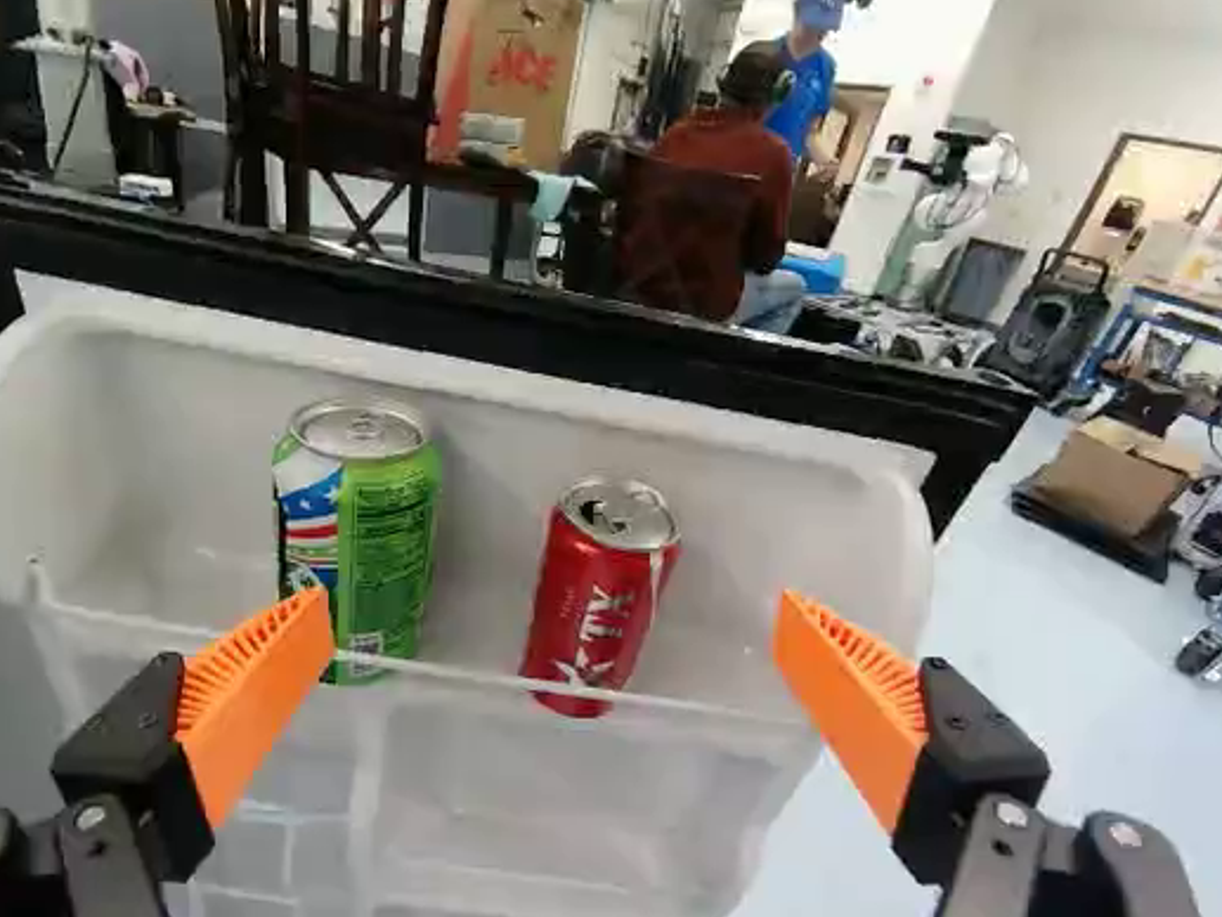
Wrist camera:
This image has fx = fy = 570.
the red can near 601,599 length estimate	9.2 cm.
the red can near 601,599 distance from the green can near 360,532	9.5 cm.
camera-to-green can near 360,532 distance	20.6 cm.
the red can near 601,599 z distance from camera	22.4 cm.
